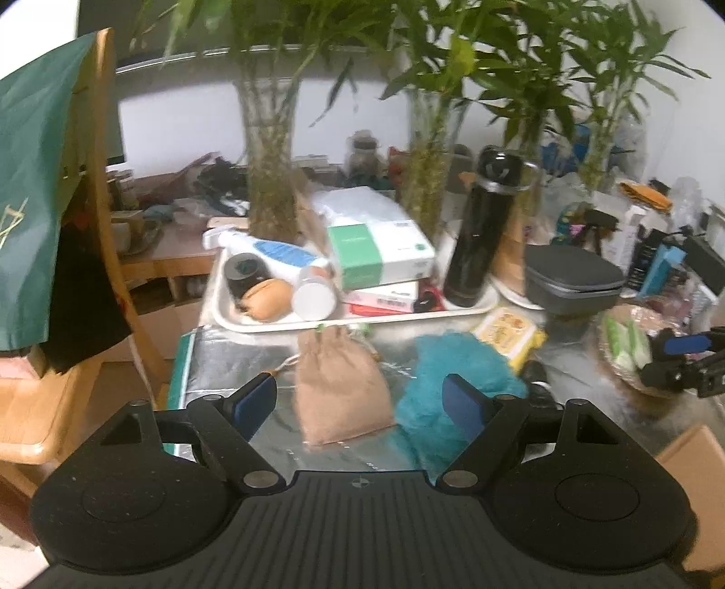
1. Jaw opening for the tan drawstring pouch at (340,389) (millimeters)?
93 mm.
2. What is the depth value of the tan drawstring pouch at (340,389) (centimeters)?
33.6 cm.
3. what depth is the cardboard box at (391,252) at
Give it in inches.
17.2 in.
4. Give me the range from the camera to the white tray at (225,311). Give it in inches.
16.7 in.
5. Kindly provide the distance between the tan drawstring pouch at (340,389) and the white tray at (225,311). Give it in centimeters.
19.8 cm.
